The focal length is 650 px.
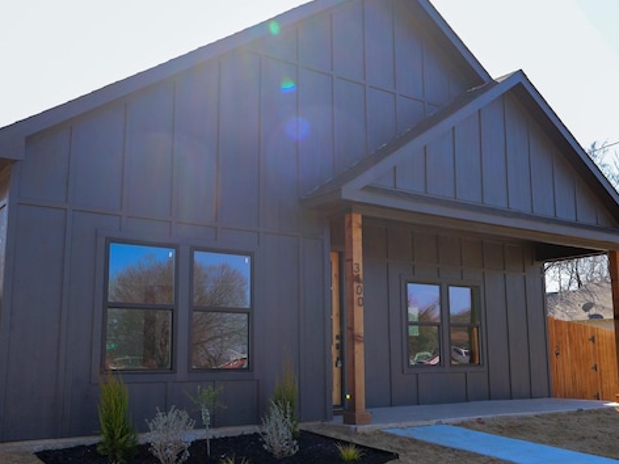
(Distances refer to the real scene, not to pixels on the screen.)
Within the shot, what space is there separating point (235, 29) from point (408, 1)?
12.6ft

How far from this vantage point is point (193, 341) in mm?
7774

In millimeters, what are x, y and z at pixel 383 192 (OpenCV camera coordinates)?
(963, -519, 8451)

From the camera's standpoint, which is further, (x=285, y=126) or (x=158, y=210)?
(x=285, y=126)

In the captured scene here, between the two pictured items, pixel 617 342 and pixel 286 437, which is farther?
pixel 617 342

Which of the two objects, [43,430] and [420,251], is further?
[420,251]

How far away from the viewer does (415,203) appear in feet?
28.2

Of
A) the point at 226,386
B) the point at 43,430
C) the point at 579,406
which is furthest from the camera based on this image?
the point at 579,406

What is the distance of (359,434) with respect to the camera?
25.5 ft

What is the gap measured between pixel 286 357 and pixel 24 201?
3.68m

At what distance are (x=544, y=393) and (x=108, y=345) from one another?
8.88m

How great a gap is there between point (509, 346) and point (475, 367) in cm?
103

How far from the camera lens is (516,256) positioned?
12.7m

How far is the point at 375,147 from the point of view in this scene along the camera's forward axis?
33.6 feet

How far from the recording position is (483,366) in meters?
11.7

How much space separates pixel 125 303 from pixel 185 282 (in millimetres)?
763

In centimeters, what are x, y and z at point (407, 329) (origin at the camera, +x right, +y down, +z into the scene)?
(162, 162, 1073)

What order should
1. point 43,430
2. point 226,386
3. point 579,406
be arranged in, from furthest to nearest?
point 579,406 > point 226,386 > point 43,430

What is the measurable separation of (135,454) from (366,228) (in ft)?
18.2

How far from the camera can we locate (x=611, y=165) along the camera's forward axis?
3682cm

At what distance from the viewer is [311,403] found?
861 centimetres

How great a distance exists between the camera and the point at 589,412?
10.4 metres

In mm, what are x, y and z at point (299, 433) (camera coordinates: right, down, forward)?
(-117, 2409, 7741)
